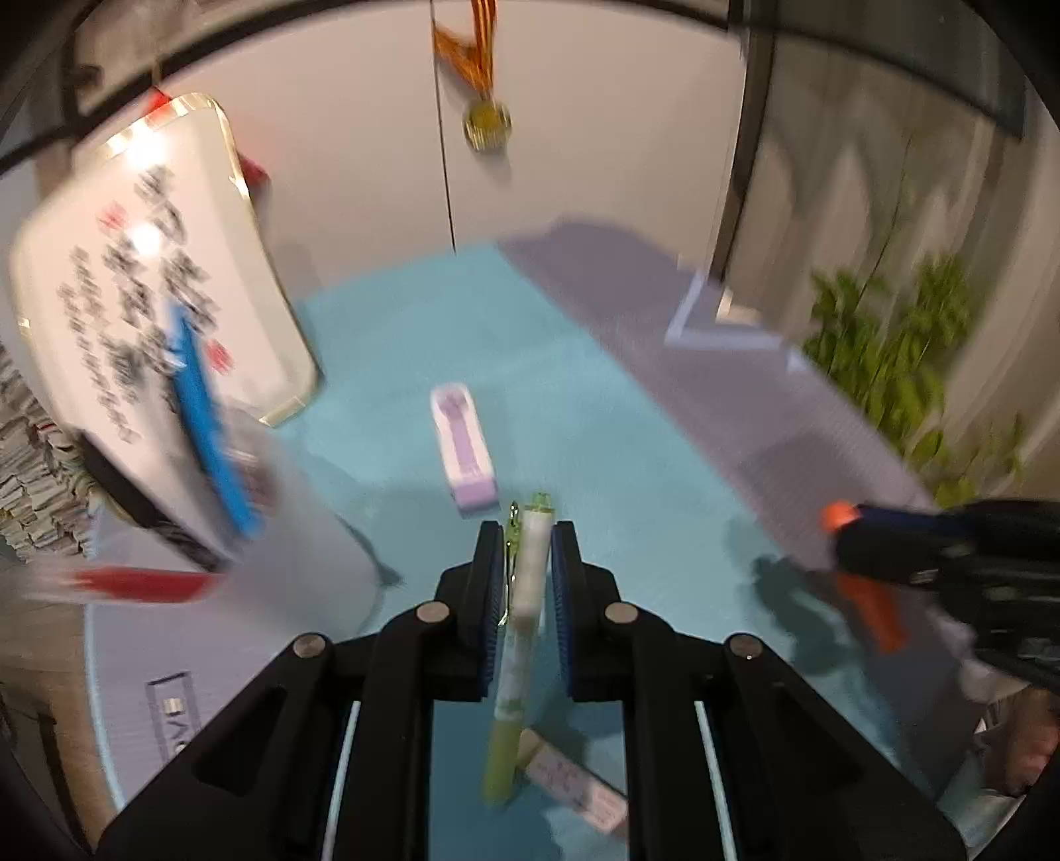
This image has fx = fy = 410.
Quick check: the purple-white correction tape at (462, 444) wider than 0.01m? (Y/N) Y
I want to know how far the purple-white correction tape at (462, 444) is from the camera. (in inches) 8.0in
